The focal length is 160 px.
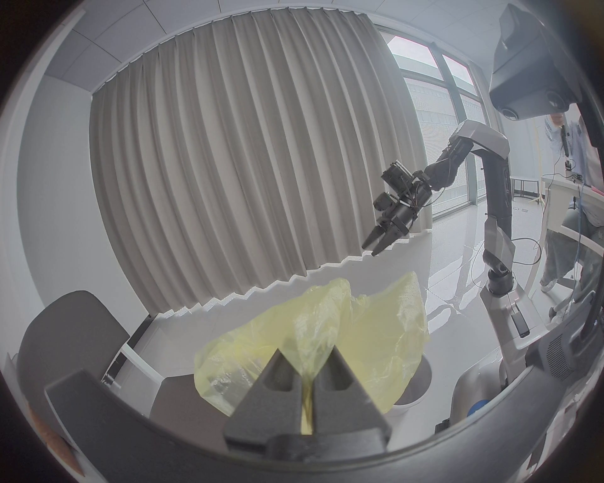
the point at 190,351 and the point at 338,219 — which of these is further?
the point at 338,219

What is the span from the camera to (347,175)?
1.310 meters

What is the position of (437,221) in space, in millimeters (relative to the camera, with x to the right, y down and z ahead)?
(1854, -273, 1821)

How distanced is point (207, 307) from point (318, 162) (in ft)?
5.633

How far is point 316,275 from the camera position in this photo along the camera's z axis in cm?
151.1

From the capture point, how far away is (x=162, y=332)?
45.46 inches

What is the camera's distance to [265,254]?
1471 mm

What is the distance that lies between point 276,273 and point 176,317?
1192 millimetres

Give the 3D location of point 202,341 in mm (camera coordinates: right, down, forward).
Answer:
(-765, 765, 1015)

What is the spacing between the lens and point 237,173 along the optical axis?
123.8 centimetres

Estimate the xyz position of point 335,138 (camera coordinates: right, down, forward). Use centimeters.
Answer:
(28.3, -85.0, 120.0)

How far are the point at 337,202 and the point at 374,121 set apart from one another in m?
0.823

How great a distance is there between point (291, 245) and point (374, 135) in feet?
4.035

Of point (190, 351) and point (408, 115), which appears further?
point (408, 115)

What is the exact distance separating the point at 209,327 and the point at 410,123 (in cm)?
256.9

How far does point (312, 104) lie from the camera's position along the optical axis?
112.9cm

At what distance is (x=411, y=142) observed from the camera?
1.217 meters

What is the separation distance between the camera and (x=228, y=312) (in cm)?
130.7

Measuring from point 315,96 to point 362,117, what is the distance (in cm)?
44.4

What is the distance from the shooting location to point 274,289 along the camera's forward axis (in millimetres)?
1488
